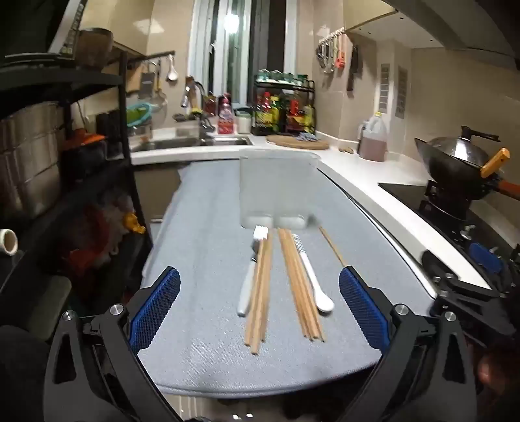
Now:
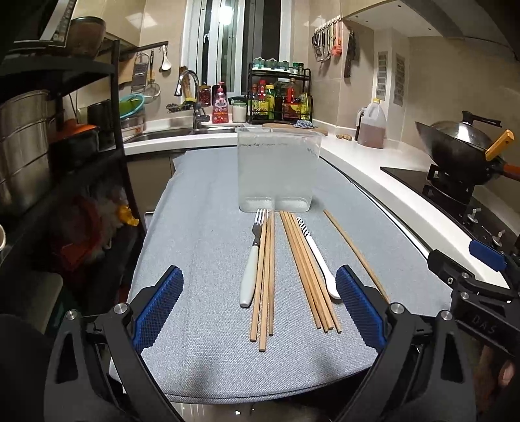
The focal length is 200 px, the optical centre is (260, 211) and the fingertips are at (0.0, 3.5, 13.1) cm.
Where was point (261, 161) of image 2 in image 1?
[262, 178]
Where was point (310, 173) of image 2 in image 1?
[308, 190]
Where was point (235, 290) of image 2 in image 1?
[233, 300]
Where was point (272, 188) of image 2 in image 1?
[271, 204]
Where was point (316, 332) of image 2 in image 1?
[303, 340]
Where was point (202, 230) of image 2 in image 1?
[204, 243]
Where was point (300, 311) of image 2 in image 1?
[290, 321]
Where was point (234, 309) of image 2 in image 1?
[232, 317]
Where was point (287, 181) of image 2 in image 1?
[285, 198]
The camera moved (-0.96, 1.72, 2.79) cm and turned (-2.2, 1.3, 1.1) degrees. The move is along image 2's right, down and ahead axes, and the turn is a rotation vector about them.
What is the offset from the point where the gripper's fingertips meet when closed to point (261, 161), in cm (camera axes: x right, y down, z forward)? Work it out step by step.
Same point in image 1: (262, 178)
Lens distortion: small
With the camera's turn undone = (262, 178) rotated by (2.2, -1.3, -1.1) degrees = (257, 170)
Disparity in y = 170 − 161 = 9 px, too small to triangulate
Depth ≈ 33.5 cm
Right of the camera = (x − centre x) × depth / focal length = (261 − 260) × 33.5 / 200 = 0.2 cm
Down from the camera = (y − centre y) × depth / focal length = (161 − 211) × 33.5 / 200 = -8.4 cm
From the fingertips = (right, down, depth) − fingertips = (0.2, -8.4, 33.5) − (0.0, 3.5, 13.1) = (0.2, -11.9, 20.4) cm
If I closed now, would that point be between the fingertips? no
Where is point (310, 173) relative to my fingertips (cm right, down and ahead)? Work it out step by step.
Same point in image 1: (308, 190)
Lens distortion: too large to triangulate
Depth ≈ 35.7 cm
Right of the camera ≈ 9.4 cm
Down from the camera ≈ -7.0 cm
From the fingertips = (right, down, depth) − fingertips = (9.4, -7.0, 35.7) − (0.0, 3.5, 13.1) = (9.4, -10.5, 22.6) cm
If I closed now, would that point be between the fingertips? no
